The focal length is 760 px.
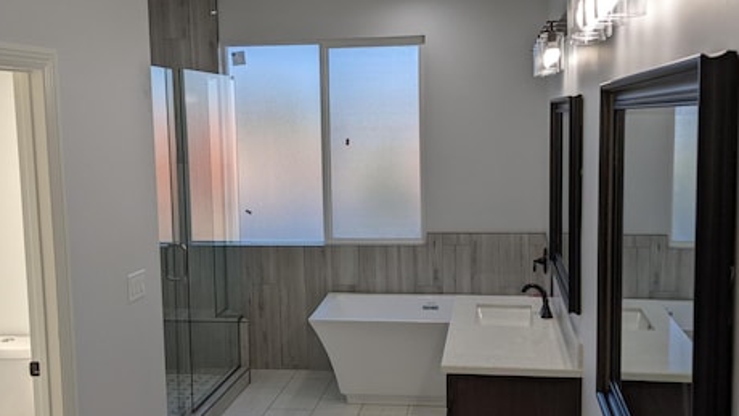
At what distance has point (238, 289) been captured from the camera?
566 centimetres

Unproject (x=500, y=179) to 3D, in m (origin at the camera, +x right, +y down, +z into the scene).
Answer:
(0.94, -0.21, 5.45)

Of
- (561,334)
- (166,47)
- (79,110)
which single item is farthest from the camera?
(166,47)

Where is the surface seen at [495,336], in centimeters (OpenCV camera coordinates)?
(64, 65, 383)

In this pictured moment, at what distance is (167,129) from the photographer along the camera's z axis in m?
4.48

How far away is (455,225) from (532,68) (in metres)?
1.23

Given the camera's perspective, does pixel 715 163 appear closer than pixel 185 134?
Yes

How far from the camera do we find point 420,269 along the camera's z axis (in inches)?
220

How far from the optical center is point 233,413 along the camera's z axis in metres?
5.00

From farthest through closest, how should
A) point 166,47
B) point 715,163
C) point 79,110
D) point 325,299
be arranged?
point 325,299, point 166,47, point 79,110, point 715,163

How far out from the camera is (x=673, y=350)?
1.37m

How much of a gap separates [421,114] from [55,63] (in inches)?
121

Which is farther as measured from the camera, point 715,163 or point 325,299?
point 325,299

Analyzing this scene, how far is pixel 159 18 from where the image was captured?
4.63m

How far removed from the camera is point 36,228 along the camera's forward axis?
9.38 feet

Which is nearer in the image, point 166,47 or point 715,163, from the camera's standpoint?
point 715,163

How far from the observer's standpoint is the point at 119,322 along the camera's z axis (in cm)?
332

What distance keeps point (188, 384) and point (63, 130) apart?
91.6 inches

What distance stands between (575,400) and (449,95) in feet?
9.11

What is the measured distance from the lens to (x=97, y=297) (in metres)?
3.14

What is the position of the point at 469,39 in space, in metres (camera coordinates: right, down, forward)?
(0.71, -1.19, 5.38)

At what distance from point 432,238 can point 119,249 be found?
107 inches

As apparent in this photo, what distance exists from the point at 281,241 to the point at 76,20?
9.73 feet
